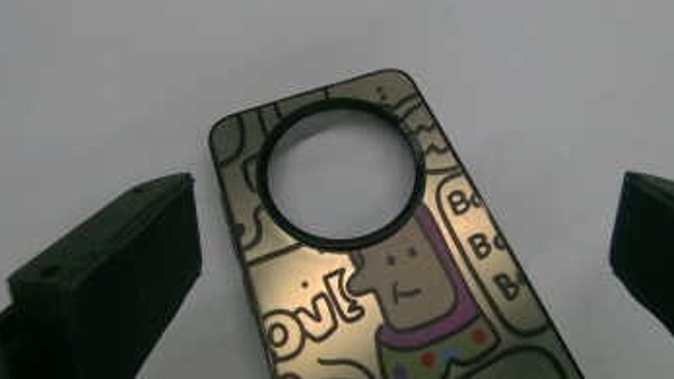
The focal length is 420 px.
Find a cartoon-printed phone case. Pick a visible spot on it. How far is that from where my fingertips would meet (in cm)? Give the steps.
Where the fingertips would meet: pixel (395, 189), depth ≈ 11.4 cm
Cartoon-printed phone case: pixel (397, 311), depth ≈ 12.1 cm
Ahead = object depth - fingertip depth = 12.1 - 11.4 = 0.7 cm
Right of the fingertips ≈ 0.1 cm
Down from the fingertips ≈ 3.6 cm
Straight-line distance = sqrt(ahead^2 + right^2 + down^2) = sqrt(0.7^2 + 0.1^2 + 3.6^2) = 3.7 cm
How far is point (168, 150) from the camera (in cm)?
15.7
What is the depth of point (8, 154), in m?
0.15
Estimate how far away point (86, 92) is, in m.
0.17
